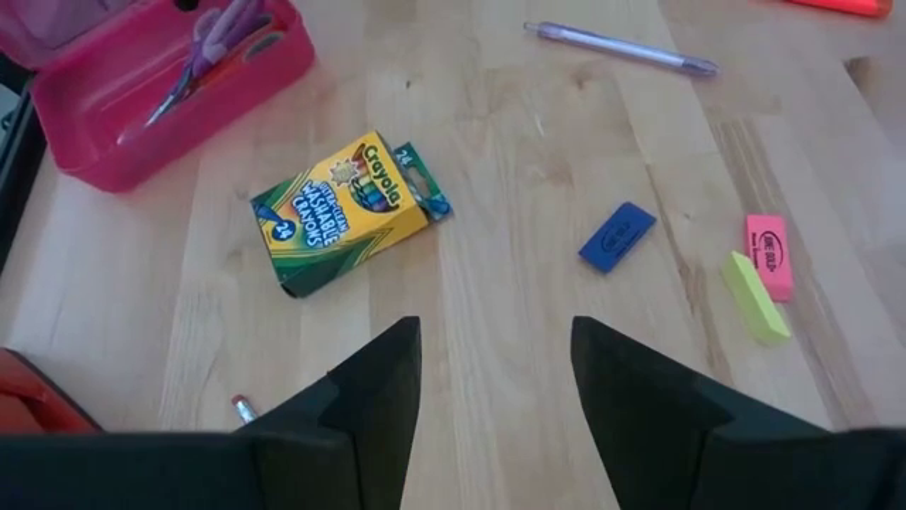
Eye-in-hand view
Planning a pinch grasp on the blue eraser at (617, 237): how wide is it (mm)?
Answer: About 21 mm
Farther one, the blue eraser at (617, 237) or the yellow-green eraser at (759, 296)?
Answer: The blue eraser
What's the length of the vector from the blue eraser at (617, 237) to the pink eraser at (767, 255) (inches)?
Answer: About 3.1 in
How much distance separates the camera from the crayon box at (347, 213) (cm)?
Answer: About 28.1 cm
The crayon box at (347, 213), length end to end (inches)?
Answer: About 4.5 in
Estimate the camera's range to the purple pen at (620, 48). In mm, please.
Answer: About 325 mm
